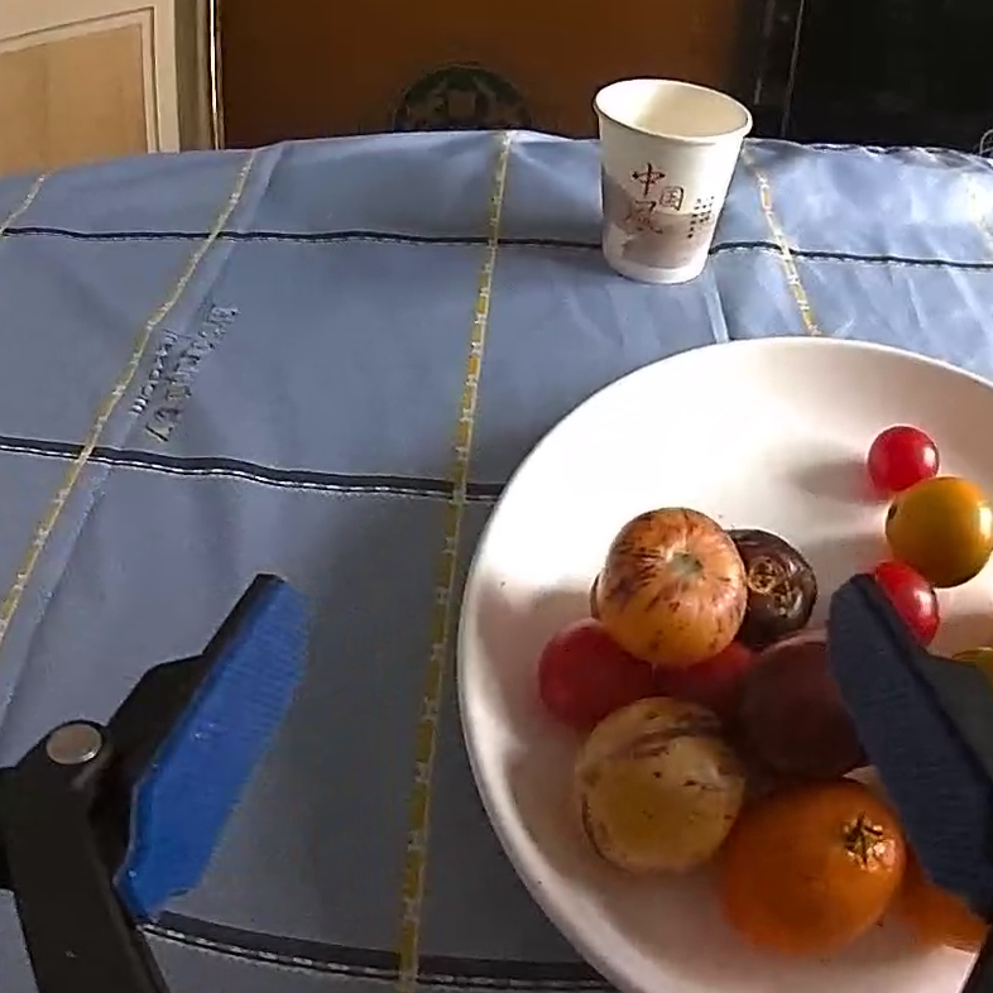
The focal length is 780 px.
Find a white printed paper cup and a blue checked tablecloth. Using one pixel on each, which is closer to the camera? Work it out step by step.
White printed paper cup: at (666, 177), depth ≈ 34.0 cm
Blue checked tablecloth: at (71, 437), depth ≈ 28.2 cm
Depths: 28.2 < 34.0
Closer to the camera: blue checked tablecloth
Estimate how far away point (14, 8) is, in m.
0.901
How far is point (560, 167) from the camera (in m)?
0.458
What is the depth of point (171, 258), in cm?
38.1
